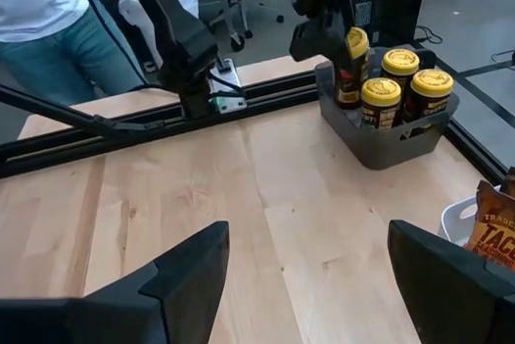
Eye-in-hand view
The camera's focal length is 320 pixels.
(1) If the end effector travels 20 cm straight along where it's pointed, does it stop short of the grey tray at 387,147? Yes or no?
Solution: Yes
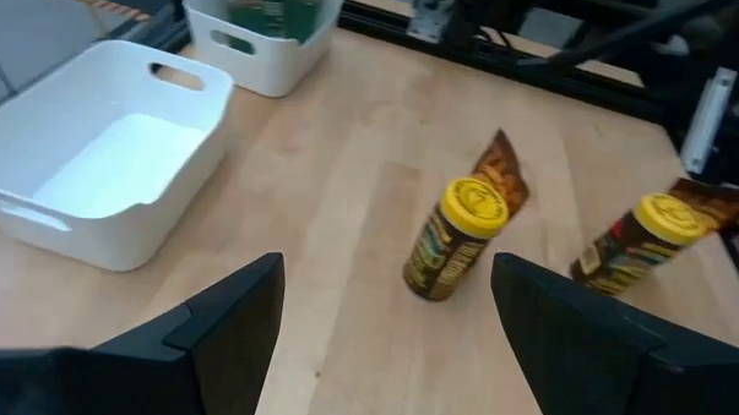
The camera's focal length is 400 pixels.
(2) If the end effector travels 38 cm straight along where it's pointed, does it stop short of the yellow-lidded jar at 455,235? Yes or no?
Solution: No
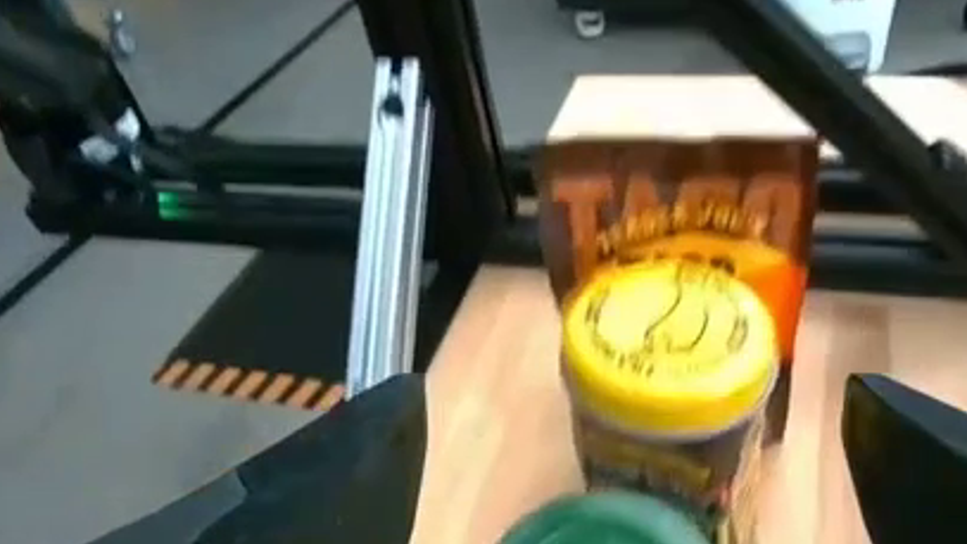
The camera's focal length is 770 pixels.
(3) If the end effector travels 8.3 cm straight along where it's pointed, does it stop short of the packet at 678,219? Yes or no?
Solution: Yes
